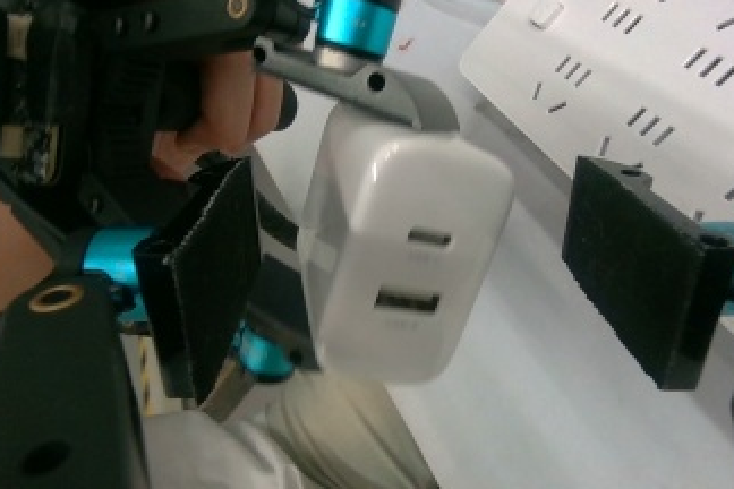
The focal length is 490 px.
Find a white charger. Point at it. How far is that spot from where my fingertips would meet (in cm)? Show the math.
Where the fingertips would meet: at (412, 245), depth ≈ 11.2 cm
White charger: at (411, 191), depth ≈ 8.3 cm
Forward = object depth − fingertip depth = 8.3 − 11.2 = -2.9 cm
Right of the fingertips ≈ -0.2 cm
Down from the fingertips ≈ -1.1 cm
Straight-line distance = √(forward² + right² + down²) = √((-2.9)² + (-0.2)² + (-1.1)²) = 3.1 cm
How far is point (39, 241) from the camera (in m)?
0.136
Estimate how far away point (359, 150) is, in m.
0.088
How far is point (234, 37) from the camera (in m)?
0.107
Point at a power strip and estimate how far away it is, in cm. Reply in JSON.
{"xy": [658, 64], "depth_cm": 17.2}
